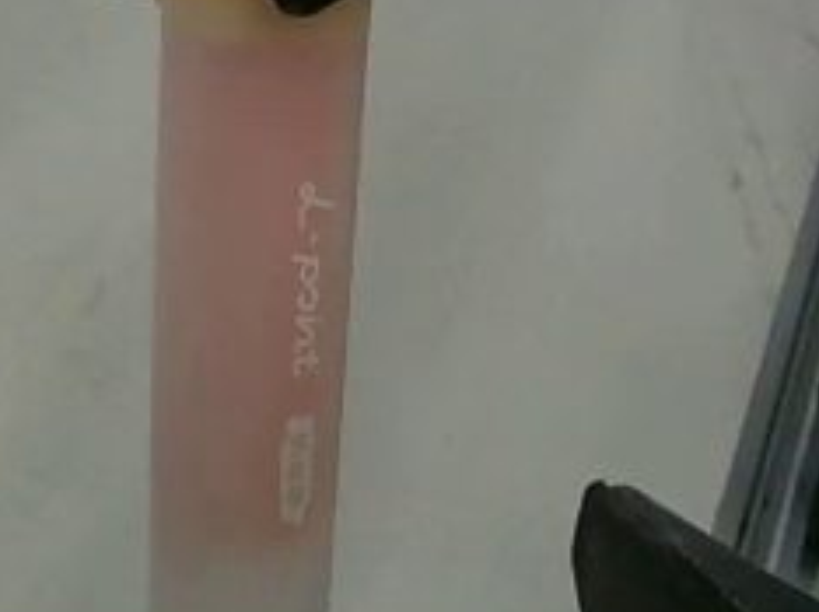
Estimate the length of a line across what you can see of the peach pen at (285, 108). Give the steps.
Physical size ~ 2.0 cm
Opposite edges: (164, 108), (360, 108)
Size in the image = 360 - 164 = 196 px
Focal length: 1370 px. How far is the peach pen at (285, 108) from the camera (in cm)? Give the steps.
Distance from the camera = focal length * physical size / size in the image = 1370 * 2.0 / 196 = 14.0 cm
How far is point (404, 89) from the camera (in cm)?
50.2
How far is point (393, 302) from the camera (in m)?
0.46
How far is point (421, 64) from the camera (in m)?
0.51
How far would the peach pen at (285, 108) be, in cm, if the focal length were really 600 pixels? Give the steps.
Distance from the camera = focal length * physical size / size in the image = 600 * 2.0 / 196 = 6.1 cm
